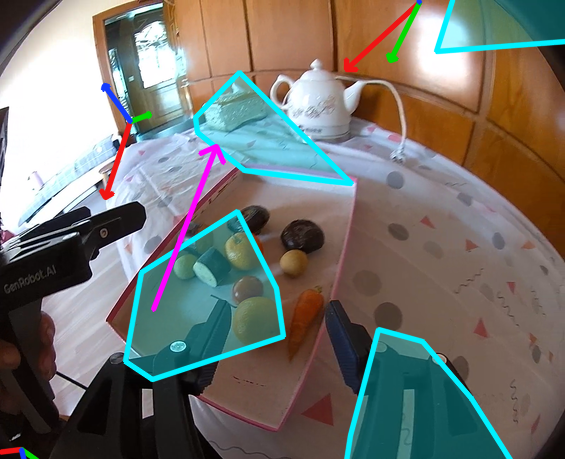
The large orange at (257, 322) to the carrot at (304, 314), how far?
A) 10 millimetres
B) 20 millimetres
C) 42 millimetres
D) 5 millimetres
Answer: C
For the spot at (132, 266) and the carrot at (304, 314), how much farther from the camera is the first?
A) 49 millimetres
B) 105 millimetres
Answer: B
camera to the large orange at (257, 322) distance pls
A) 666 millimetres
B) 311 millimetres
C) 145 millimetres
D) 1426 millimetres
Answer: C
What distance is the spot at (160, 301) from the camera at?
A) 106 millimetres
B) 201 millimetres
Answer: B
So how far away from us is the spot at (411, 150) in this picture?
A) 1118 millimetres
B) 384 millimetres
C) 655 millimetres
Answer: B
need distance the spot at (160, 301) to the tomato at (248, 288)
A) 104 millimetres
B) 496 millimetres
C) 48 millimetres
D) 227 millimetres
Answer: A
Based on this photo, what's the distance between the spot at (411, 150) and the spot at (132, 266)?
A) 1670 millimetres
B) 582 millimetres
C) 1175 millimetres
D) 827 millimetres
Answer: B
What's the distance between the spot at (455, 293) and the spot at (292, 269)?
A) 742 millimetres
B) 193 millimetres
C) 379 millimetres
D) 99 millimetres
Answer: B
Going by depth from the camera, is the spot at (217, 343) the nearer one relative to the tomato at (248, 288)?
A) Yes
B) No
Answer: A
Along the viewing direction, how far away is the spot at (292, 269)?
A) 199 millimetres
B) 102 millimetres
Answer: A
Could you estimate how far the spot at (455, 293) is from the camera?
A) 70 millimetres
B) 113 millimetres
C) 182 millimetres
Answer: C
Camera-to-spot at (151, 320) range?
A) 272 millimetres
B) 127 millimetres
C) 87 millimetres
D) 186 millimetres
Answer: D
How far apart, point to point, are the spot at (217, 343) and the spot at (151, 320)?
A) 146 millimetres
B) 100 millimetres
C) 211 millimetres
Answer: A
